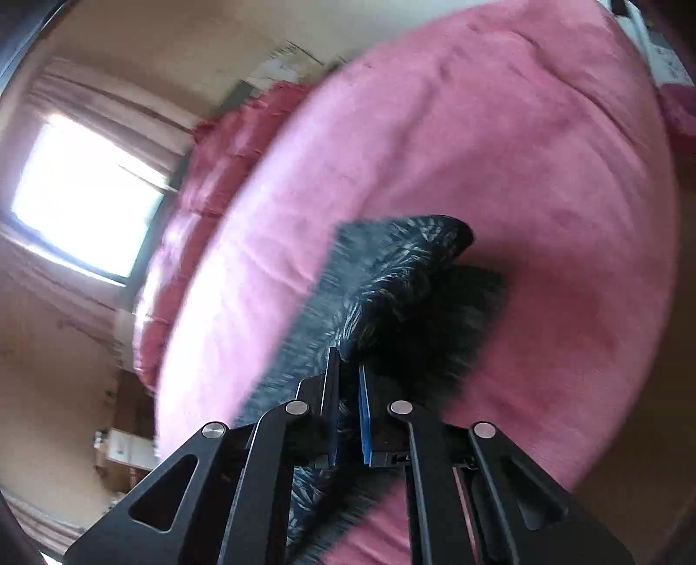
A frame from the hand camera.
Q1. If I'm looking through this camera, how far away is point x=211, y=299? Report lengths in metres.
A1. I'd estimate 0.624 m.

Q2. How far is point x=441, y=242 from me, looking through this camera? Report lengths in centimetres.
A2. The depth is 13.7 cm.

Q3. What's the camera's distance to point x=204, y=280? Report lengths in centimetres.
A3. Depth: 78.4 cm.

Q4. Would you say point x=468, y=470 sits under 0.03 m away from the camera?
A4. nope

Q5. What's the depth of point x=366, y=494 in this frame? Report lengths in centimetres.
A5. The camera is 14.6 cm from point x=366, y=494.

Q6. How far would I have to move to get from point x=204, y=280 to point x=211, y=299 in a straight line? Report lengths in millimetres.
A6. Looks like 207 mm.

